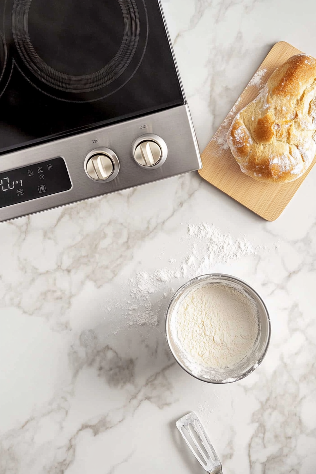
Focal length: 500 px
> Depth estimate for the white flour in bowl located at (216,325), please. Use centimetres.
I'd say 73.8 cm.
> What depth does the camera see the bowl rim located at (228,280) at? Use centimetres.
It's about 71.3 cm away.
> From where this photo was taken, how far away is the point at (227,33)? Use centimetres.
Roughly 75.1 cm from the viewpoint.
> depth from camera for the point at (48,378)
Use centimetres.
I'd estimate 79.9 cm.
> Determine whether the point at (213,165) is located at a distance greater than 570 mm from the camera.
Yes.
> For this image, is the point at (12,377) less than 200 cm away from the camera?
Yes.
